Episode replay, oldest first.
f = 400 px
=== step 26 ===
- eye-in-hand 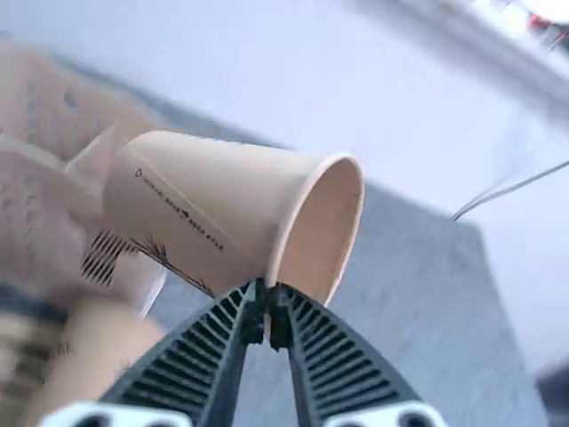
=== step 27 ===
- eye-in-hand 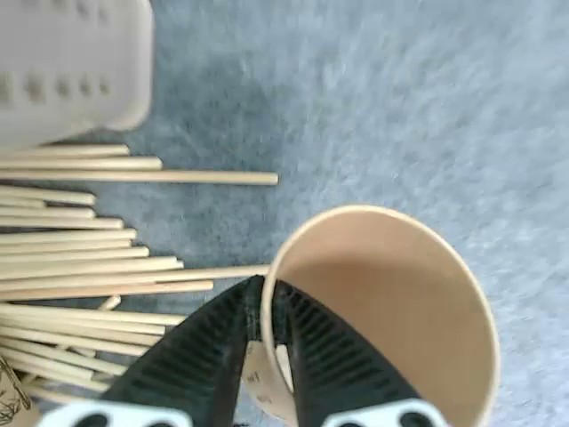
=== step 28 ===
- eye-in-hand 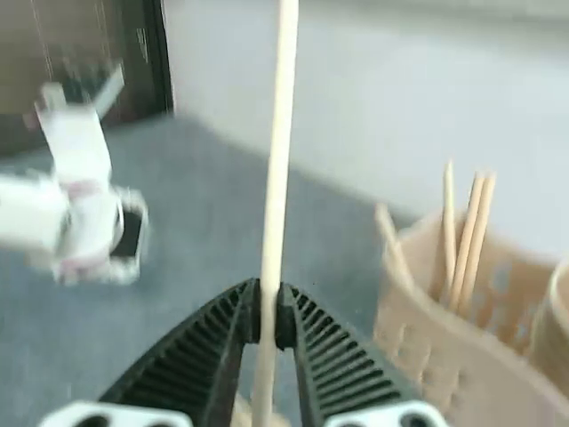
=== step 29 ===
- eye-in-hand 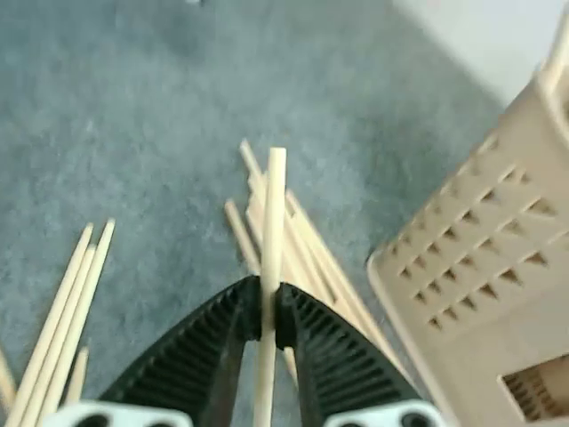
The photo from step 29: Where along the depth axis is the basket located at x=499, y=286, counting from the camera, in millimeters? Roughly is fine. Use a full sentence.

The basket located at x=499, y=286 has a depth from the camera of 181mm.

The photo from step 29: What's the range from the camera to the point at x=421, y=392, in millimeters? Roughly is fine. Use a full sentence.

The point at x=421, y=392 is at a depth of 237mm.

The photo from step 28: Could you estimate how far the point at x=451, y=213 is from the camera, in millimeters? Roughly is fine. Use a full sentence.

The point at x=451, y=213 is at a depth of 220mm.

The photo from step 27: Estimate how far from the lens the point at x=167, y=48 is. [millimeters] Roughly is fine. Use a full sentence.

The point at x=167, y=48 is at a depth of 204mm.

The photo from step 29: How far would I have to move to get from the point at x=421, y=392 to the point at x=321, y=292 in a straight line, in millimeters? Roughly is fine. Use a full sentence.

The estimated distance from the point at x=321, y=292 to the point at x=421, y=392 is 82mm.

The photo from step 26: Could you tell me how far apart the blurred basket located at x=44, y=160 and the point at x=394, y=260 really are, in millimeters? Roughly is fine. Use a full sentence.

The blurred basket located at x=44, y=160 and the point at x=394, y=260 sit about 424mm from each other.

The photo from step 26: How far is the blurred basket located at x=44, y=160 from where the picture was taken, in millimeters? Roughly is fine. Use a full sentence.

Along the camera's viewing axis, the blurred basket located at x=44, y=160 is 206mm out.

